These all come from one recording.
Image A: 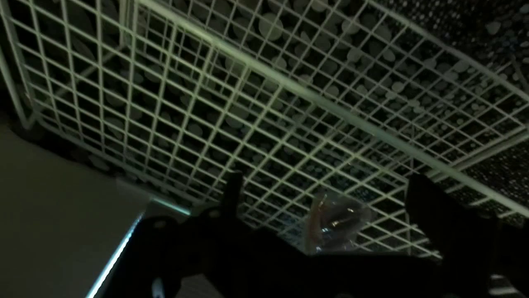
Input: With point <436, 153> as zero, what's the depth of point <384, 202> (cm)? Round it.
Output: 6 centimeters, approximately.
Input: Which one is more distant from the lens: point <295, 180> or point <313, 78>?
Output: Point <295, 180> is further away.
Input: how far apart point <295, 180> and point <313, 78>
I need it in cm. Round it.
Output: Estimated: 12 centimeters.
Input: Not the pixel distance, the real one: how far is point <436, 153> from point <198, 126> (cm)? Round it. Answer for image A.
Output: Approximately 19 centimeters.
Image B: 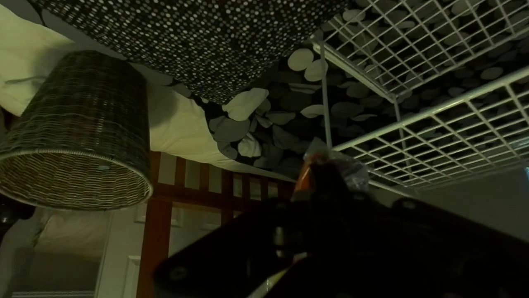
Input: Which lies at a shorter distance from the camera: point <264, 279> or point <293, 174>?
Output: Should be point <264, 279>.
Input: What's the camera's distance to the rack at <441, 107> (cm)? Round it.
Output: I'd say 25 centimeters.
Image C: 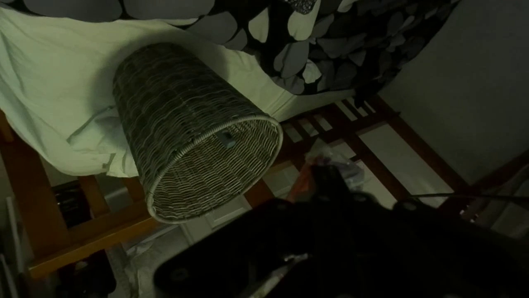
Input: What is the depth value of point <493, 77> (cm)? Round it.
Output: 121 centimeters or so.
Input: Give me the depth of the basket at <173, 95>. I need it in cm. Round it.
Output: Depth: 47 centimeters.
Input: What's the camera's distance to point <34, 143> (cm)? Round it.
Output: Looks like 56 centimeters.
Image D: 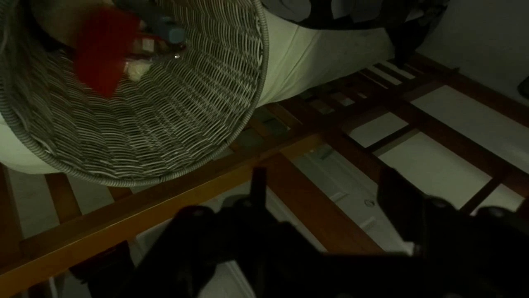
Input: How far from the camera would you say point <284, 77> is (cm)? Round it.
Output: 80 centimeters or so.
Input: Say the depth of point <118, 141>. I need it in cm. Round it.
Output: About 39 centimeters from the camera.
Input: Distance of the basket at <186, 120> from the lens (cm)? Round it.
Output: That's 45 centimeters.
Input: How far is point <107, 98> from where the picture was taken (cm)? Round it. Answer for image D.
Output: Estimated at 45 centimeters.
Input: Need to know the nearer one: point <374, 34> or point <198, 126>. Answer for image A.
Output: Point <374, 34> is nearer.
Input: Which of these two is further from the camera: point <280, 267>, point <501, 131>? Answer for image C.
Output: It would be point <501, 131>.
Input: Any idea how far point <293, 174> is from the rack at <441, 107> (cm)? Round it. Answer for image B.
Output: Estimated: 80 centimeters.
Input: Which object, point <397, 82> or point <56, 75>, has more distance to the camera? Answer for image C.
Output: Point <397, 82> is deeper.
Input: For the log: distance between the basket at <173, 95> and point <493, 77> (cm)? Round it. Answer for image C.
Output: ~130 centimeters
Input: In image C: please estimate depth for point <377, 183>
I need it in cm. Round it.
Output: The depth is 137 centimeters.
